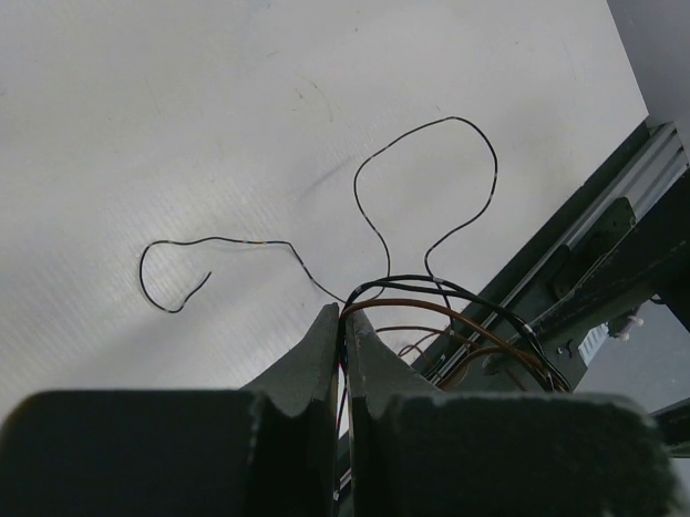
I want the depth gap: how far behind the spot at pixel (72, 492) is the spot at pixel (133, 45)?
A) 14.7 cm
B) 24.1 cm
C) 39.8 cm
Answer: B)
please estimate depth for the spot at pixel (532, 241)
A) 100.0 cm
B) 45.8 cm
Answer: B)
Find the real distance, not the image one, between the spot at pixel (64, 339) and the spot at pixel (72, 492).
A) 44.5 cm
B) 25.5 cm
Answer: B)
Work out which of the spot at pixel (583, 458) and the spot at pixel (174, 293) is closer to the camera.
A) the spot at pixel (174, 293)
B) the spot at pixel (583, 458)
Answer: B)
